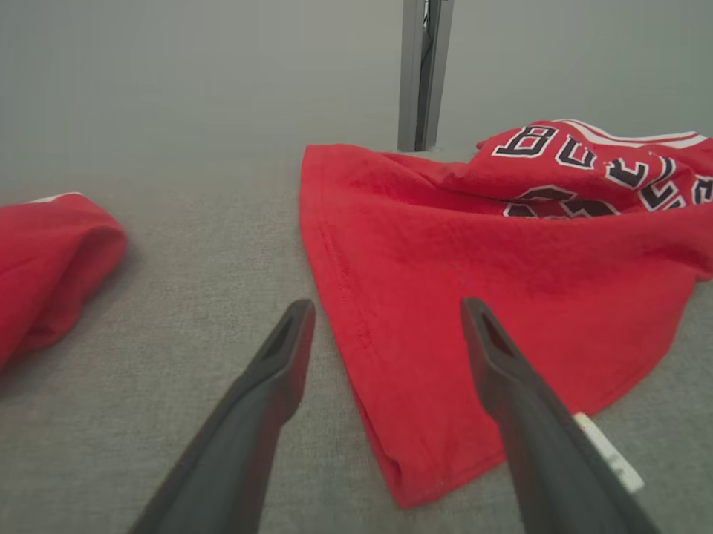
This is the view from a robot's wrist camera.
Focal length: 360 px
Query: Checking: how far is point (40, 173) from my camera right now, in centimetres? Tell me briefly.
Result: Point (40, 173) has a depth from the camera of 63.6 centimetres.
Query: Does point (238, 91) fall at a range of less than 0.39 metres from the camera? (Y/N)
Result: N
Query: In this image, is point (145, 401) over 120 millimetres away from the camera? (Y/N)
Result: Y
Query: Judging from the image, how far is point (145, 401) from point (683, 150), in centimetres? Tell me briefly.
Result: The distance from point (145, 401) to point (683, 150) is 40.2 centimetres.
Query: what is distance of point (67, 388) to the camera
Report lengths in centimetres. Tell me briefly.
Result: Seen from the camera, point (67, 388) lies at a depth of 16.1 centimetres.
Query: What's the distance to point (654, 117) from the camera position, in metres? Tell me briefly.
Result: Point (654, 117) is at a depth of 0.596 metres.
